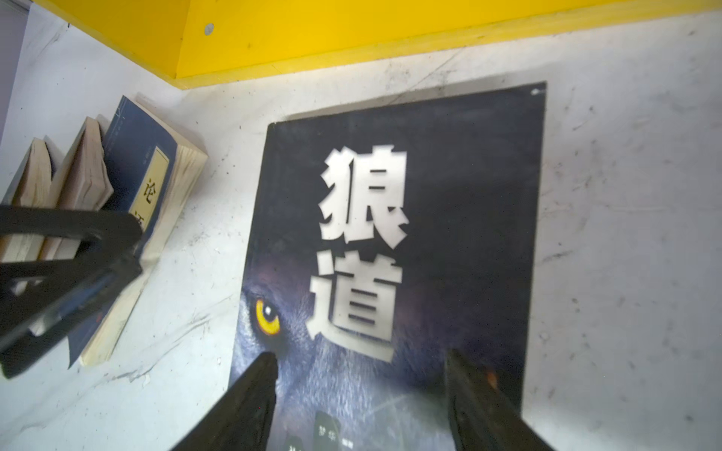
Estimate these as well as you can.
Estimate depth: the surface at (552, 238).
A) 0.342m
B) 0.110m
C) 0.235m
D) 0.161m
B
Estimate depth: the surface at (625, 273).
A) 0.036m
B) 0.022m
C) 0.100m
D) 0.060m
C
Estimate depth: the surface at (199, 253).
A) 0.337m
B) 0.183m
B
